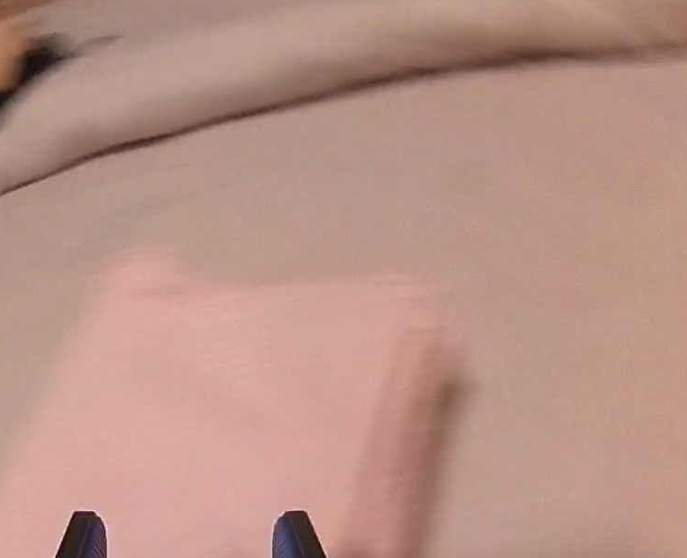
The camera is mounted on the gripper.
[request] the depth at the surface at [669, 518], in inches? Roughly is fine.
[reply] 7
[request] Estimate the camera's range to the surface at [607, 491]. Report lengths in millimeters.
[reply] 206
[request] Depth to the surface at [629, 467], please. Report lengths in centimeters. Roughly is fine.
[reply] 21
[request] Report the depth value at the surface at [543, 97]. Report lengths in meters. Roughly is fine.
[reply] 0.42
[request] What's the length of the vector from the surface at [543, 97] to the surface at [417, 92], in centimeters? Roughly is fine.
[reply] 11
